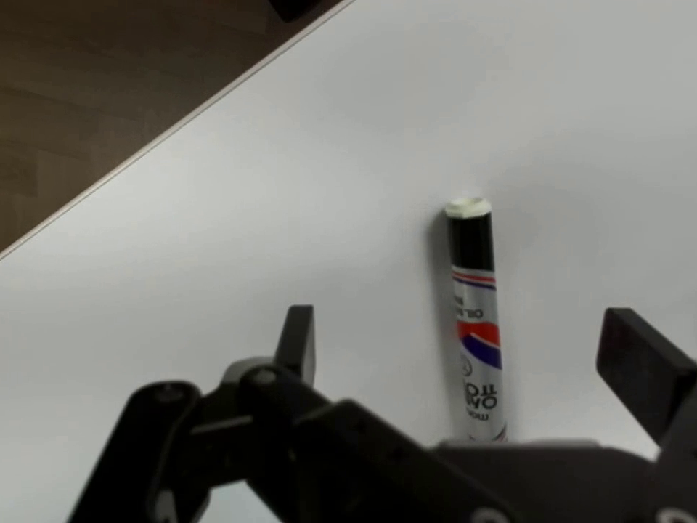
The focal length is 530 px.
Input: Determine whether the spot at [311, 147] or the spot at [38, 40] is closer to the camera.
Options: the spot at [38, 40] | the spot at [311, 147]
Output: the spot at [311, 147]
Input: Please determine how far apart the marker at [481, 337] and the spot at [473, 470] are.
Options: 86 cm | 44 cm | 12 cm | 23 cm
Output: 12 cm
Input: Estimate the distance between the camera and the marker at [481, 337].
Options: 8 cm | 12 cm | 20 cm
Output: 20 cm
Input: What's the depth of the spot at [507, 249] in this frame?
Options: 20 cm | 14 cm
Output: 20 cm
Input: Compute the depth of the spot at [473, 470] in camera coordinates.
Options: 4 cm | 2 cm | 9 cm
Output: 9 cm
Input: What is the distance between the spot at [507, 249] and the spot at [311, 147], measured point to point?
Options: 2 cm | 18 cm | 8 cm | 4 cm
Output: 8 cm
